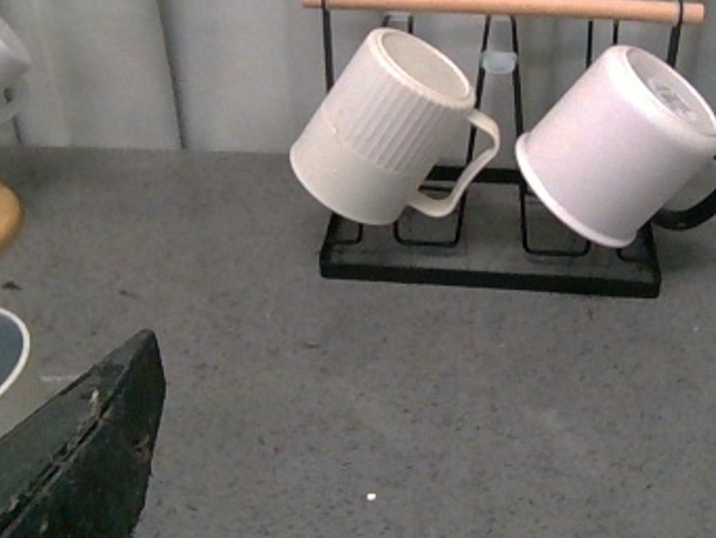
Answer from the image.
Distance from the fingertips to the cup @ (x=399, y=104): 38 cm.
